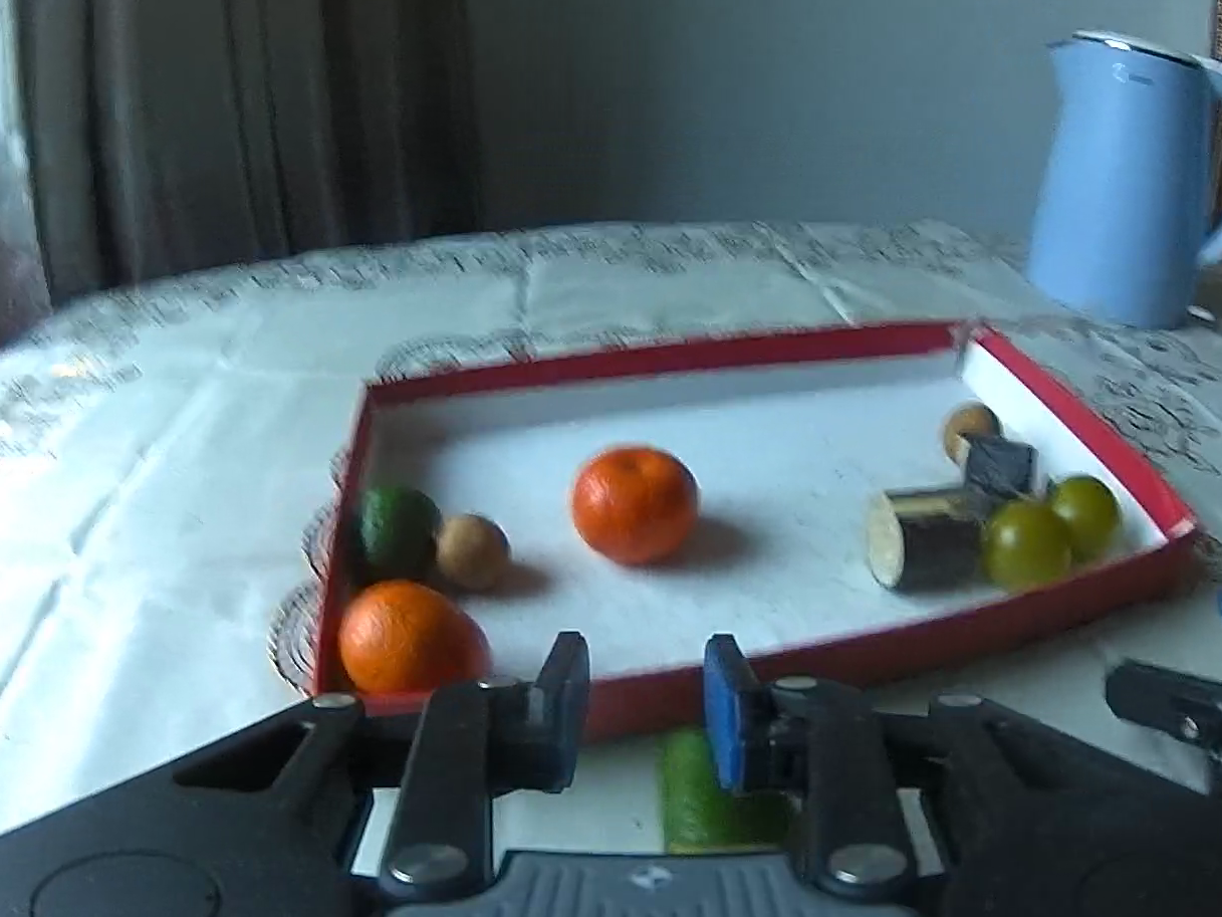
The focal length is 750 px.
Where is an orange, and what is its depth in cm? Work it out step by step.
Position in the image: (634, 498)
Endpoints: (570, 505), (697, 505)
Span in the image = 697 - 570 = 127 px
Real span ~ 4.3 cm
Distance from the camera = focal length * real span / span in the image = 750 * 4.3 / 127 = 25.4 cm
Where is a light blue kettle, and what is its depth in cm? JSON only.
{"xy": [1120, 245], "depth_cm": 47.6}
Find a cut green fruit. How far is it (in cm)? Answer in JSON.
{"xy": [400, 521], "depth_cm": 24.3}
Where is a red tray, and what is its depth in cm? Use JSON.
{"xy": [790, 426], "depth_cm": 34.6}
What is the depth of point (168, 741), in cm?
18.9
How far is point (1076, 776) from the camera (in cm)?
7.2
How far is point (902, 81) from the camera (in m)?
1.020
